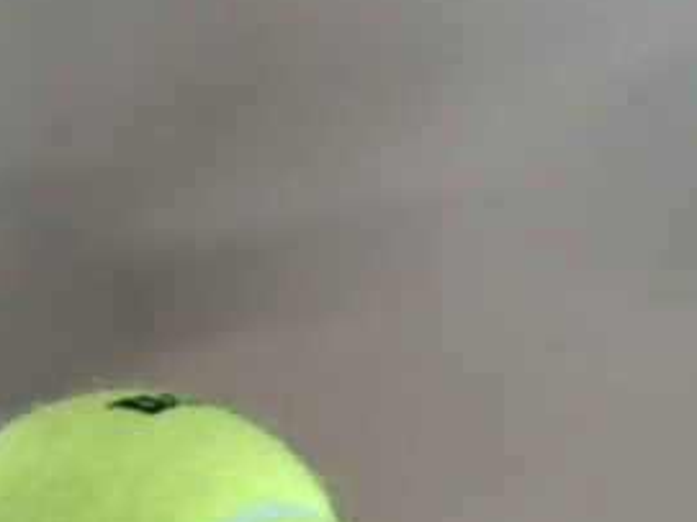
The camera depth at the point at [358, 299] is 299 mm.
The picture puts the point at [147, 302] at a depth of 299 mm.
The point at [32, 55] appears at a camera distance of 262 mm.
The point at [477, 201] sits 285 mm from the camera.
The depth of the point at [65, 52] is 262 mm.
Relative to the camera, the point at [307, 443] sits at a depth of 324 mm.
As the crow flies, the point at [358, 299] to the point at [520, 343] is 50 mm.
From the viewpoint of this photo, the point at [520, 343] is 307 mm away.
